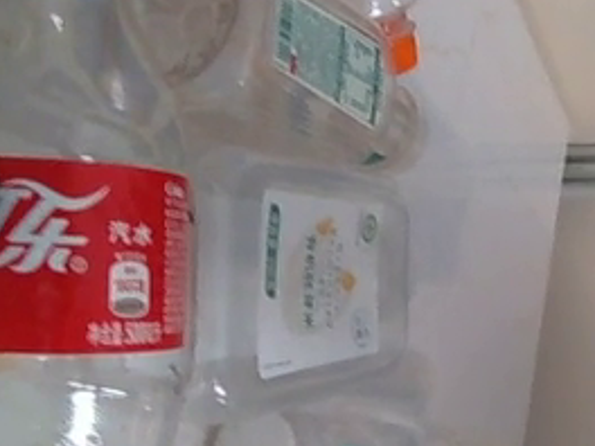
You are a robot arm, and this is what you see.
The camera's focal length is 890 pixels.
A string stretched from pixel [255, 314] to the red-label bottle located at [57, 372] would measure 76 mm.
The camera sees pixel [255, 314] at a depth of 280 mm.
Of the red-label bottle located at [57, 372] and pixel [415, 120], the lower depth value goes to the red-label bottle located at [57, 372].
